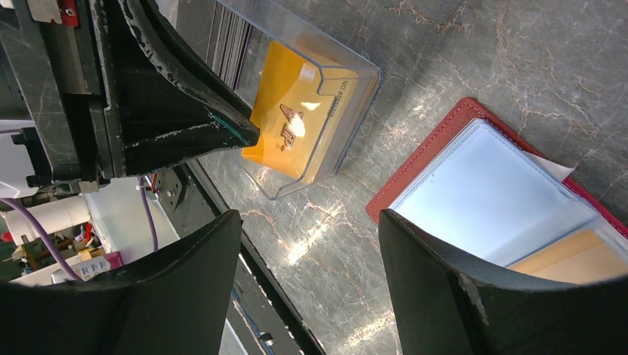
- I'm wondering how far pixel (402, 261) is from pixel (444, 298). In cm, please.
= 3.6
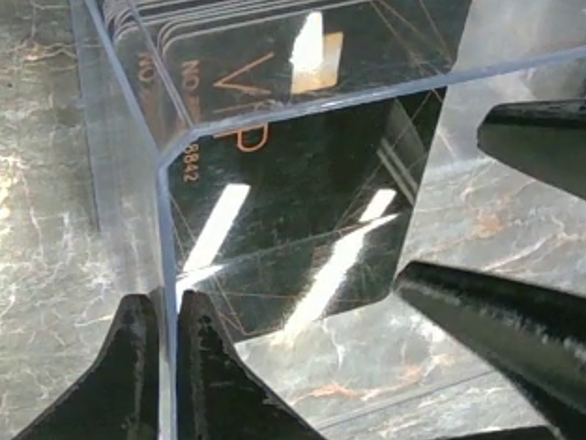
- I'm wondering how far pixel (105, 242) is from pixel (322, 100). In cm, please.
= 9.2
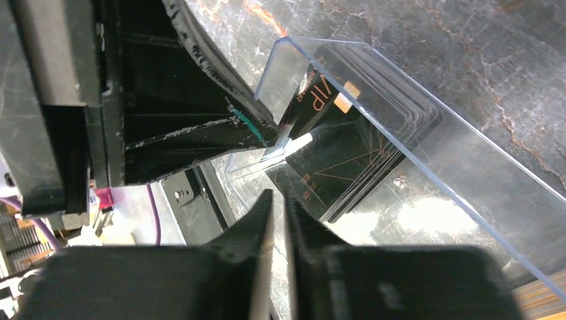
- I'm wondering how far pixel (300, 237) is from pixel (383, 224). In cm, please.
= 11.0
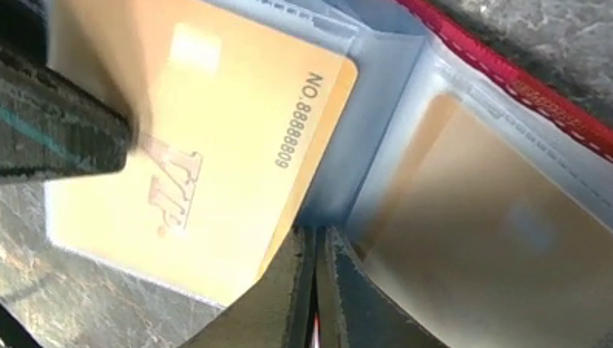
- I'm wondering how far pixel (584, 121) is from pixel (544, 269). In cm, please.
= 2.7
